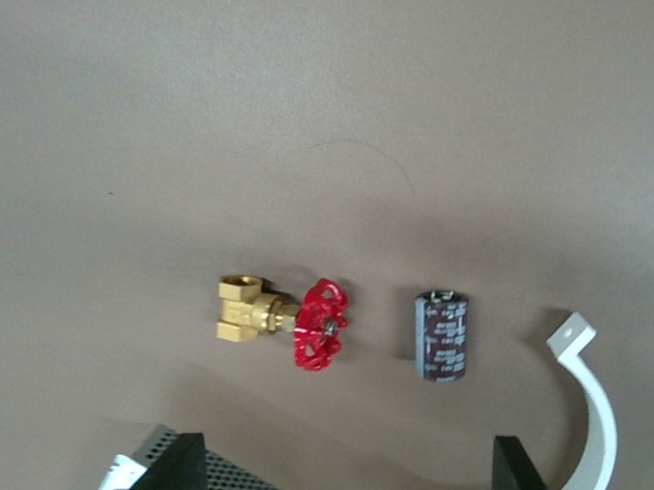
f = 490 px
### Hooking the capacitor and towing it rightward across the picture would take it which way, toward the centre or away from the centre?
away from the centre

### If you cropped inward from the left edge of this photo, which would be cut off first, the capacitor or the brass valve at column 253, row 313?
the brass valve

